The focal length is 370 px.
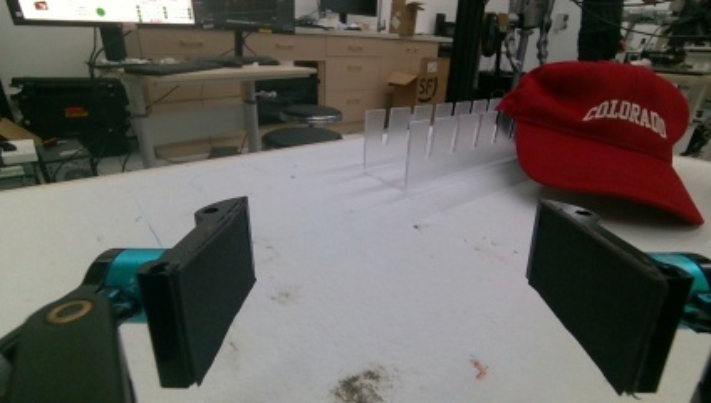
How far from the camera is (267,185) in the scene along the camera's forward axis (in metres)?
0.362

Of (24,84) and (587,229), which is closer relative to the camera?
(587,229)

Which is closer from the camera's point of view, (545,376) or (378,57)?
(545,376)

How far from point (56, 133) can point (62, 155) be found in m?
0.964

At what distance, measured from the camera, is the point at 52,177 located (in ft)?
4.436

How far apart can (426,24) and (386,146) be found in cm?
347.0

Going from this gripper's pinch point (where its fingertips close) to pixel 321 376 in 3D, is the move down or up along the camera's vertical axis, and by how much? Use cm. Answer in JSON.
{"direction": "down", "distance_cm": 7.0}

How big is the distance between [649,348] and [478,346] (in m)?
0.124

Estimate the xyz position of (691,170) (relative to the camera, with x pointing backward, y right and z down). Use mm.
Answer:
(-466, 433, -40)

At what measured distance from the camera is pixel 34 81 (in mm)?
2012

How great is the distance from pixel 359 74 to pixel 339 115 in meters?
1.319

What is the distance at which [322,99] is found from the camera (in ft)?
9.574

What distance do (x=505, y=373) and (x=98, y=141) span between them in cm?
267.1

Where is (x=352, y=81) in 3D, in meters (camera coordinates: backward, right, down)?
(-2.996, -0.022, -0.987)

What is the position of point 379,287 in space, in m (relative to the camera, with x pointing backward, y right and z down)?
(-0.220, 0.015, 0.052)

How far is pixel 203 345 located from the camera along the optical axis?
0.074 metres

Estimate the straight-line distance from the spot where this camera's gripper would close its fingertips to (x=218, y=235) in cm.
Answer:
5.1

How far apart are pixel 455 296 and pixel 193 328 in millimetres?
174

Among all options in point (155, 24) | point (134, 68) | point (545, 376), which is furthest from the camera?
point (155, 24)

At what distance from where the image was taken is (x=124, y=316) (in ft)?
0.236

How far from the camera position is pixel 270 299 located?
20.7 cm

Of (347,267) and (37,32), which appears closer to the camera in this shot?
(347,267)

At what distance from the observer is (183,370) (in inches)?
2.72

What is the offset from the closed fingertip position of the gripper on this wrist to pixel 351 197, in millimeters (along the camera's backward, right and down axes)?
(-230, -14, -11)

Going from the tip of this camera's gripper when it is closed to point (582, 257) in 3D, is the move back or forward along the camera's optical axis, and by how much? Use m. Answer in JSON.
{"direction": "back", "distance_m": 0.033}

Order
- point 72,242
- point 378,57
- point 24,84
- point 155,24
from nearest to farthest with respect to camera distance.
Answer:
point 72,242 → point 155,24 → point 24,84 → point 378,57

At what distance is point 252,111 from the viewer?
2.003 metres
